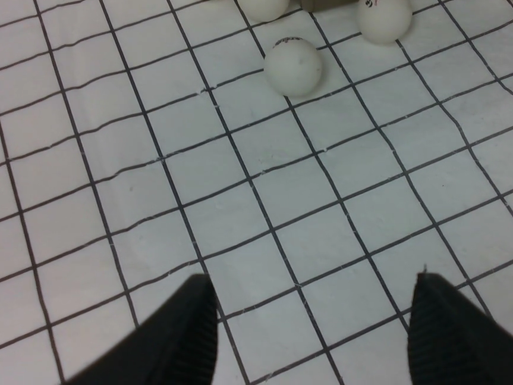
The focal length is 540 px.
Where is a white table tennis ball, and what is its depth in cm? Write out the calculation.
Position in the image: (384, 9)
Endpoints: (357, 13), (411, 13)
Apparent span = 411 - 357 = 54 px
Actual span: about 3.8 cm
Distance = focal length * actual span / apparent span = 540 * 3.8 / 54 = 38.0 cm
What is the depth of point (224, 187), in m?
0.353
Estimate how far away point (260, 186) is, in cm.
35.3
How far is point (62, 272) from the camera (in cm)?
33.1
